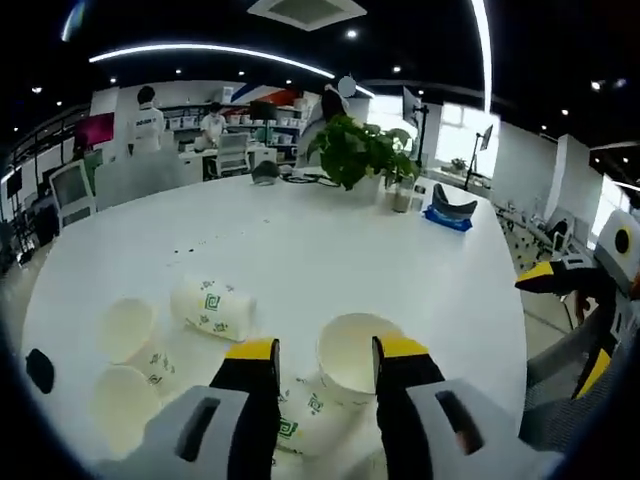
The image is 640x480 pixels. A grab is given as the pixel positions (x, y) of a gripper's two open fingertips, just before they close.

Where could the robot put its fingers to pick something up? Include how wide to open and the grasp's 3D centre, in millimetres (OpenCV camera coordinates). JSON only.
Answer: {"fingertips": [[193, 332], [253, 293]], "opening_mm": 88, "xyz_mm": [-109, 80, 202]}

